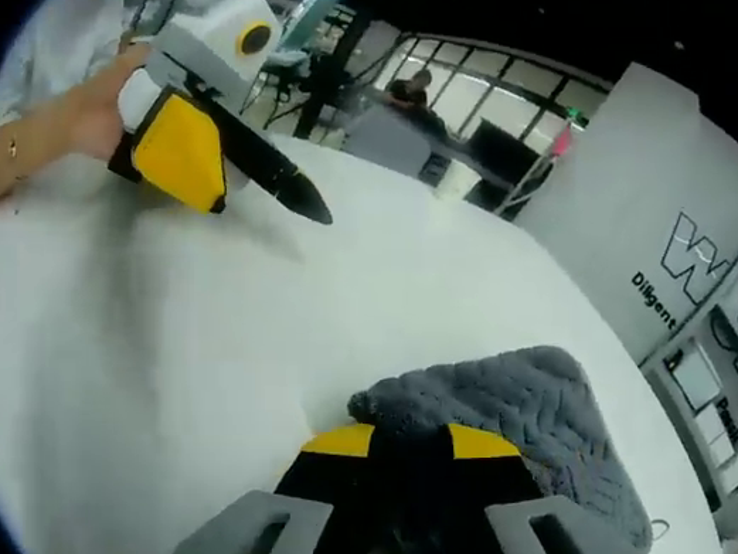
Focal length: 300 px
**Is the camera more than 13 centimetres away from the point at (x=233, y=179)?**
yes

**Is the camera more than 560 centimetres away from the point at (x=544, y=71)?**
no

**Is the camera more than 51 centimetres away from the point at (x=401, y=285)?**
no

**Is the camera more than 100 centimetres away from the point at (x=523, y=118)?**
yes

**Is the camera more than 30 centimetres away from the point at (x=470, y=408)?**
no

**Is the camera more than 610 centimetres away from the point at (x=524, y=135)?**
no

